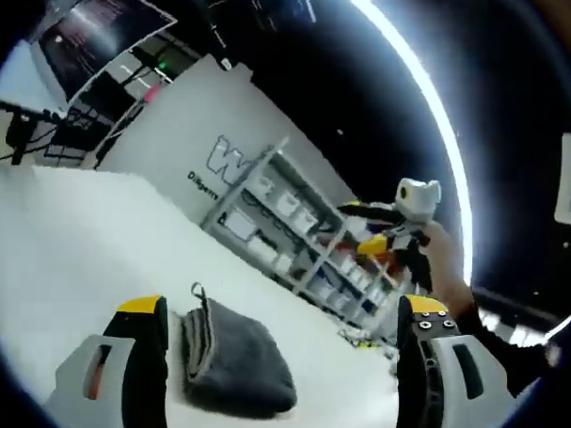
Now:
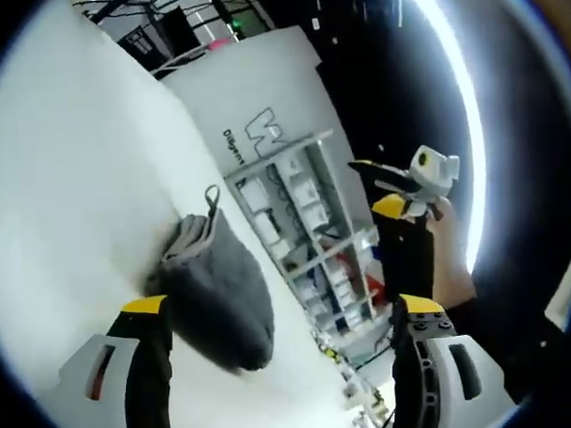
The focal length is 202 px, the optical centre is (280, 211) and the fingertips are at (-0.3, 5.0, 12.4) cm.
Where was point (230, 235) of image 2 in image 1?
[228, 315]
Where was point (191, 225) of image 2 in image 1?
[193, 330]
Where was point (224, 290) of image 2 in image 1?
[241, 375]
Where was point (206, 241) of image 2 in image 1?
[211, 346]
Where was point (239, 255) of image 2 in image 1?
[242, 331]
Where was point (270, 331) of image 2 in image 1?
[290, 380]
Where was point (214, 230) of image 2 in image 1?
[212, 330]
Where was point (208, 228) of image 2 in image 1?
[207, 330]
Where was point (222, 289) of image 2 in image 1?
[239, 375]
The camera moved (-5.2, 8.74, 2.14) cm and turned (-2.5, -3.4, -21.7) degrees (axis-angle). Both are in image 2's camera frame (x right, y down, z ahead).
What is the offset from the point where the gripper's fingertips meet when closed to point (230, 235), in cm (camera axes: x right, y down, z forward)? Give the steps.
Match in image 1: (228, 315)
Lens distortion: too large to triangulate
Estimated depth ≈ 29.3 cm
Right of the camera = (x − centre x) × depth ÷ focal length = (230 − 280) × 29.3 ÷ 202 = -7.3 cm
Down from the camera = (y − centre y) × depth ÷ focal length = (235 − 211) × 29.3 ÷ 202 = 3.5 cm
From the fingertips = (right, down, depth) − fingertips = (-7.3, 3.5, 29.3) − (-0.3, 5.0, 12.4) = (-7.0, -1.5, 16.9) cm
Is that point where the fingertips would close? no
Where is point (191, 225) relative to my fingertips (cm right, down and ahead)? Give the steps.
Match in image 1: (193, 330)
Lens distortion: too large to triangulate
Estimated depth ≈ 23.0 cm
Right of the camera ≈ -10.9 cm
Down from the camera ≈ 1.7 cm
From the fingertips = (right, down, depth) − fingertips = (-10.9, 1.7, 23.0) − (-0.3, 5.0, 12.4) = (-10.6, -3.3, 10.6) cm
Is that point where the fingertips would close? no
